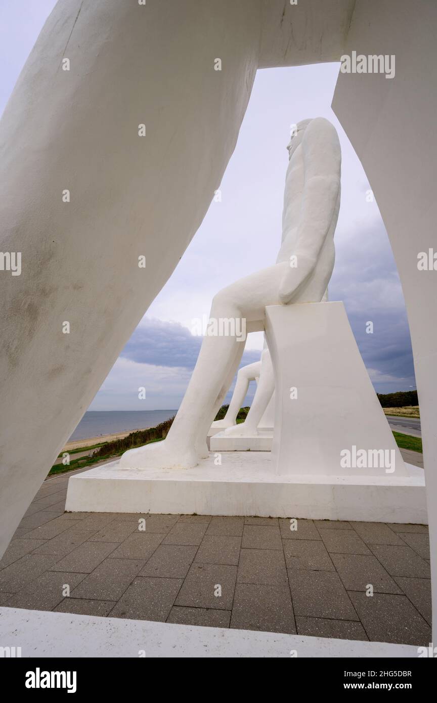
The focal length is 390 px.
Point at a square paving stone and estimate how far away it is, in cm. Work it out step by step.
Location: (391, 619)
Edges: (350, 598), (430, 638)
Apparent span = sqrt((430 - 350)^2 + (638 - 598)^2) = 89 px
True span: about 97.9 cm
Depth = focal length * true span / apparent span = 390 * 97.9 / 89 = 429.0 cm
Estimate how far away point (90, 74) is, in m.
2.581
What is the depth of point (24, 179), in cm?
253.4
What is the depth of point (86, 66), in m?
2.580
